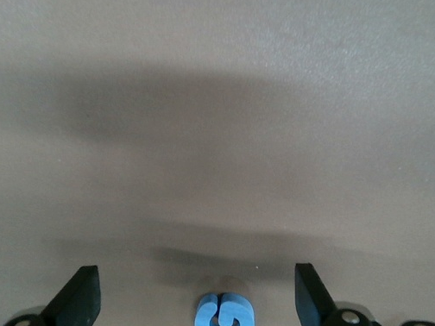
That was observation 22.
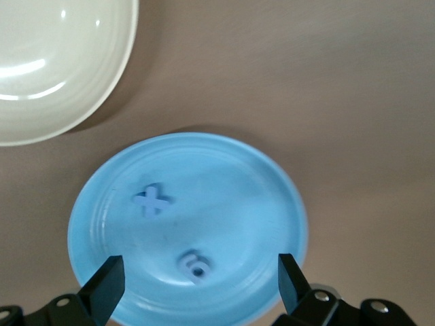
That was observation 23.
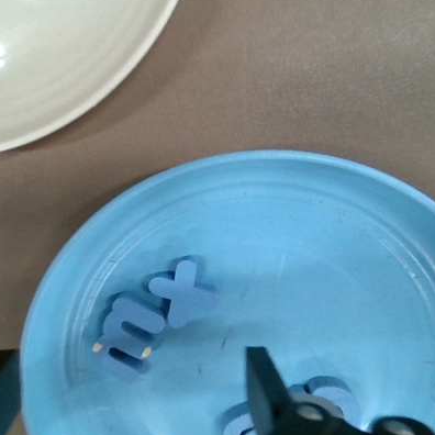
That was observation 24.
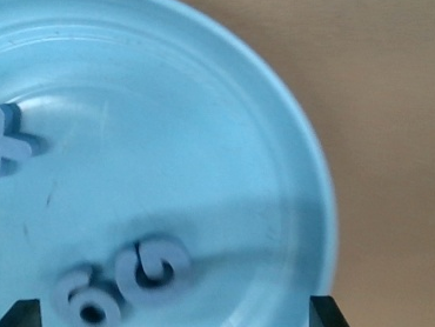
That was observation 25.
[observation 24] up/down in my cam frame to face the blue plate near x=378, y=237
Up, in its own frame.

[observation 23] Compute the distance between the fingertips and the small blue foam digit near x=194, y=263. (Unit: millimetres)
Distance is 85 mm.

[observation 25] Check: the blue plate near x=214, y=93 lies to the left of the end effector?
No.

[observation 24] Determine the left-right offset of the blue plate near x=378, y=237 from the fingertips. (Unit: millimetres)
I'd say 99 mm right.

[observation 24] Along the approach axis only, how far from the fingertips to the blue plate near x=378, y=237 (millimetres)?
That'd be 11 mm.

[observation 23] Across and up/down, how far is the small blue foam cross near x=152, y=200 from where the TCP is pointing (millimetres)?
Move the gripper 45 mm left and 22 mm up.

